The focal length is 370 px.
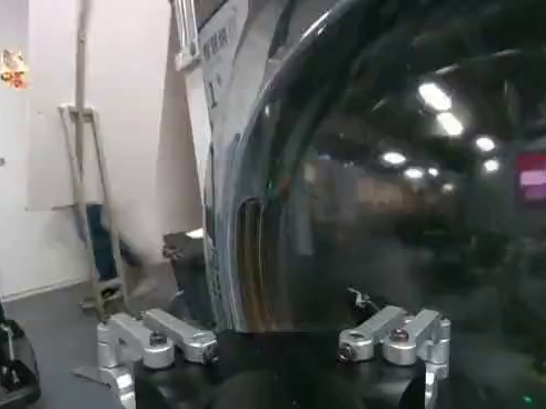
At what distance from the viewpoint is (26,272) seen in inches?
114.38

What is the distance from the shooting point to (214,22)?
43.6 cm

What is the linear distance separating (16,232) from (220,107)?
125.67 inches

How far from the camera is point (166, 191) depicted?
3317 mm

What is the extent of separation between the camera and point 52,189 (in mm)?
1392

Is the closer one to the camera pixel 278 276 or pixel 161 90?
pixel 278 276

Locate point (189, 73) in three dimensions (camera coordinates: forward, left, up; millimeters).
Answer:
(2154, 495, 767)

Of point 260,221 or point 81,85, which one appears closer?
point 260,221

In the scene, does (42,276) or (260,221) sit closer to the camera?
(260,221)

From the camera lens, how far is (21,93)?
2.873m

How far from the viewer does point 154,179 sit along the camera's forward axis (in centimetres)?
182.6

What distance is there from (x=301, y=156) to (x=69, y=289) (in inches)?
124.73

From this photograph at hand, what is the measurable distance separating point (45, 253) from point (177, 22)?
2.195 meters

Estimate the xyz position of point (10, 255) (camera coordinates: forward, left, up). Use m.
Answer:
(2.845, 2.142, -0.411)

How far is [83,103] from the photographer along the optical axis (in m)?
1.418

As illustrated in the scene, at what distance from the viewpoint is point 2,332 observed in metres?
0.965

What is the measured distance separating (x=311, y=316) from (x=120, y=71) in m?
1.466

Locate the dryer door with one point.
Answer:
[425,199]
